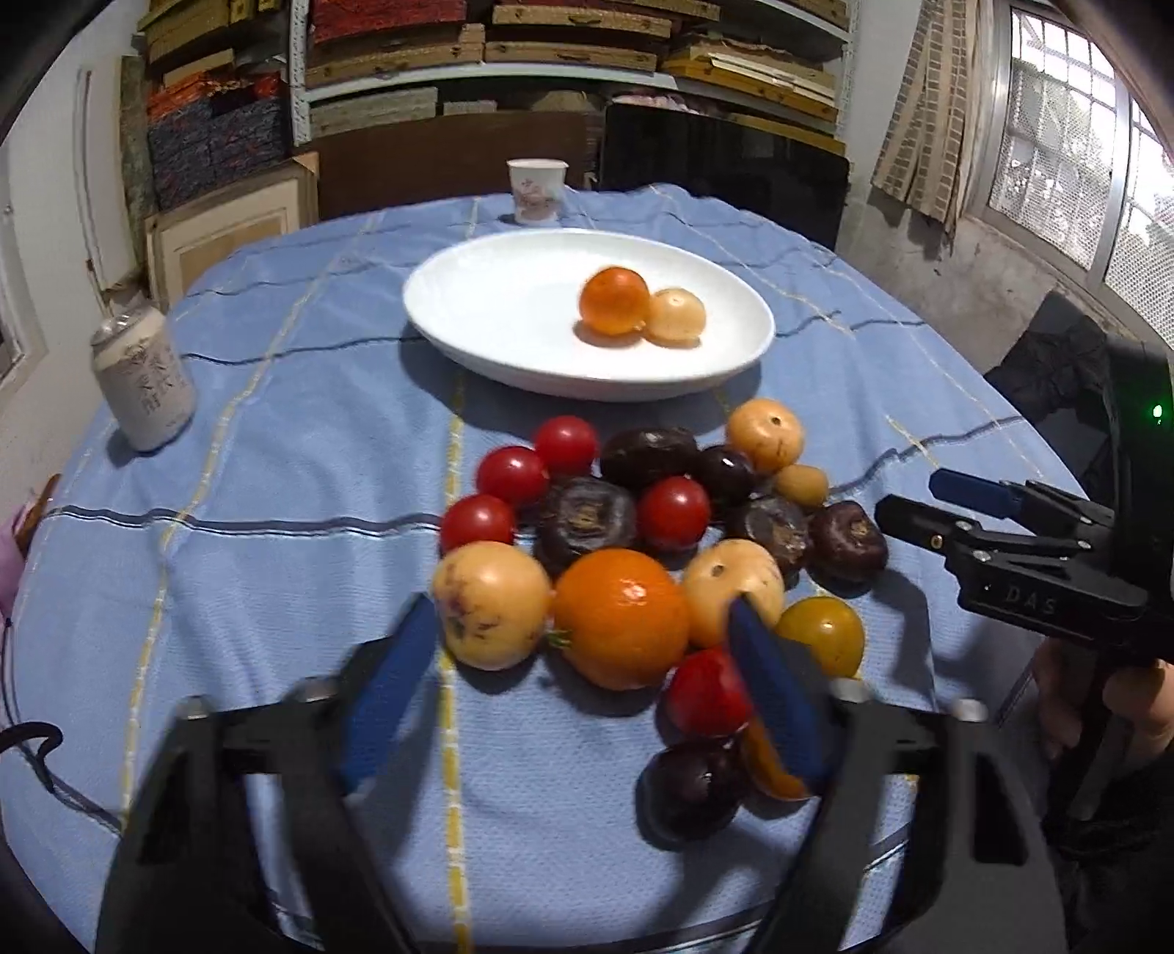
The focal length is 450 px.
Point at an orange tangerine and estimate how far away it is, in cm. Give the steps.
Position in the image: (621, 617)
Opposite edges: (555, 630), (689, 608)
Apparent span = √((689 − 555)² + (630 − 608)²) = 136 px
Actual span ≈ 4.1 cm
Distance from the camera = focal length × actual span / apparent span = 450 × 4.1 / 136 = 13.6 cm
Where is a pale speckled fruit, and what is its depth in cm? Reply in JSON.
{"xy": [492, 613], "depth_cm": 12.7}
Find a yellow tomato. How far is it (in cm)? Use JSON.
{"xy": [822, 635], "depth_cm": 12.8}
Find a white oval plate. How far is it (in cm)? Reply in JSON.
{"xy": [470, 293], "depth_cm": 31.3}
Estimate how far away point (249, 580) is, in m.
0.15
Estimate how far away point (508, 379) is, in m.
0.22
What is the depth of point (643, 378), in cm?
20.7
